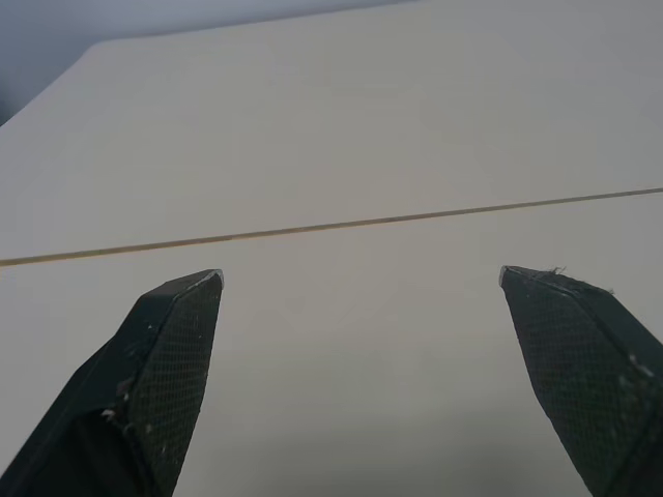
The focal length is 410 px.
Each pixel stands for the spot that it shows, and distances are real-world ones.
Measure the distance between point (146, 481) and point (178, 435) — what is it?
1.0 cm

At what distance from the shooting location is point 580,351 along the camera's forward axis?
2.72 inches

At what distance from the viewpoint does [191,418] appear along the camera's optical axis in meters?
0.08

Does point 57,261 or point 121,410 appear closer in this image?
point 121,410

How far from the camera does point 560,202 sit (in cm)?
20.0

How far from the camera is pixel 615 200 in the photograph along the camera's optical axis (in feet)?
0.65

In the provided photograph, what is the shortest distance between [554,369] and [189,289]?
72mm

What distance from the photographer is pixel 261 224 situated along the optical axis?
0.21 meters

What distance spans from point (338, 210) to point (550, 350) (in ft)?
0.46

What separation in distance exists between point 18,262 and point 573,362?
0.799ft

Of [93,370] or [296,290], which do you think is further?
[296,290]

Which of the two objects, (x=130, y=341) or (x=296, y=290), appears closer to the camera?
(x=130, y=341)

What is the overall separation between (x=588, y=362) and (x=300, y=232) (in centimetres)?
14.8

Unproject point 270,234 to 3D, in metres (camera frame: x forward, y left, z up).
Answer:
(0.202, 0.030, 0.007)

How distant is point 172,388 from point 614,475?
7.1 cm

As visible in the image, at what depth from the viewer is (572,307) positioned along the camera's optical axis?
0.07m

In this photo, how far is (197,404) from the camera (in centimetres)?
8.2

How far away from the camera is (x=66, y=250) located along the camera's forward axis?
0.21 meters

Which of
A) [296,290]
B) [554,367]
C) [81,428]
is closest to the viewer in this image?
[81,428]

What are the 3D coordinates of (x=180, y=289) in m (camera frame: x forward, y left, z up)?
(0.078, 0.029, -0.008)

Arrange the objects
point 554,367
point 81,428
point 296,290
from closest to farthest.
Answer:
point 81,428 → point 554,367 → point 296,290

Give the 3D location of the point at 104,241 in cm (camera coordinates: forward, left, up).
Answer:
(20.9, 11.8, 0.3)

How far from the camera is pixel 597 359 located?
65 mm
